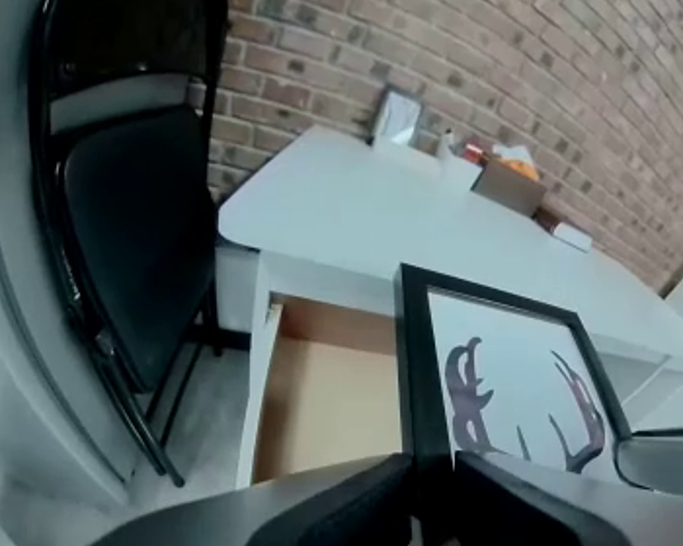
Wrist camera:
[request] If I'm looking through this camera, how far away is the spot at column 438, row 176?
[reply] about 63.2 centimetres
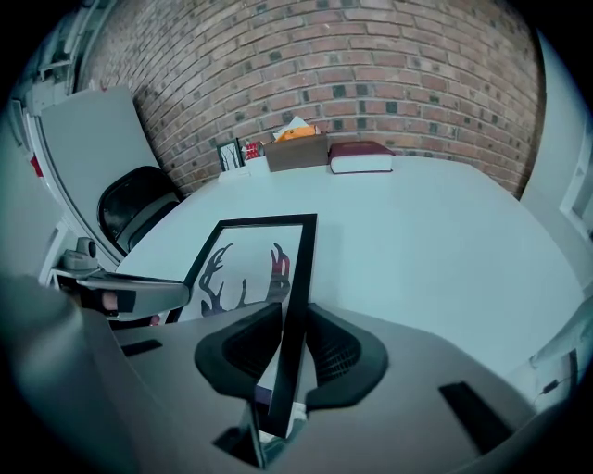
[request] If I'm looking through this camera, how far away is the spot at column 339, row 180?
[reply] about 30.5 centimetres
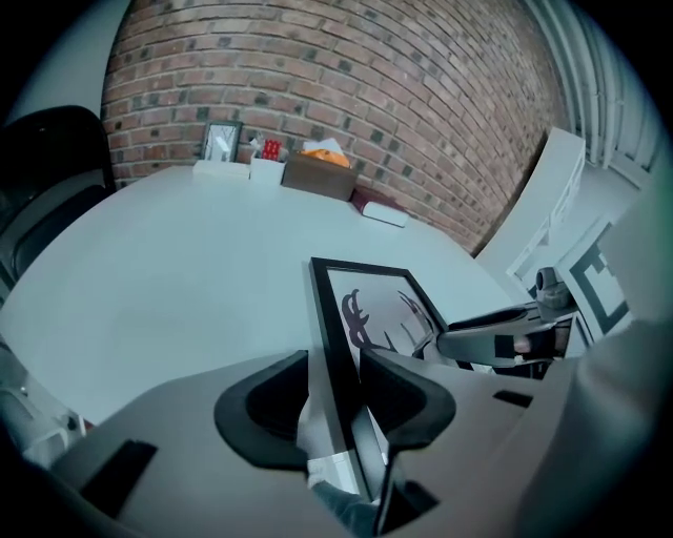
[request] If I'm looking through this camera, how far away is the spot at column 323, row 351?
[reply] about 12.4 centimetres
